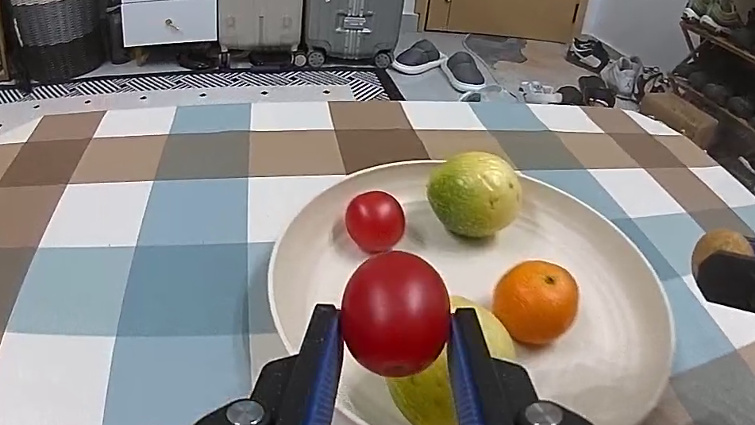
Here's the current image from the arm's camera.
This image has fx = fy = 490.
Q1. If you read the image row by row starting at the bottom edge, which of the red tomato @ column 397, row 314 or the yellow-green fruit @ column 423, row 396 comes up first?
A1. the yellow-green fruit

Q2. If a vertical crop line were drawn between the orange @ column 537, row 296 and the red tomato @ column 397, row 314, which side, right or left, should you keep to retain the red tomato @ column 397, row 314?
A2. left

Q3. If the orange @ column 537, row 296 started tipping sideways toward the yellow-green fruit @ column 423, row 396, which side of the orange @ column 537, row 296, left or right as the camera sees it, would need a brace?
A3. left

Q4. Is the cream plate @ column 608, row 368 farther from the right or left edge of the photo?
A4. left

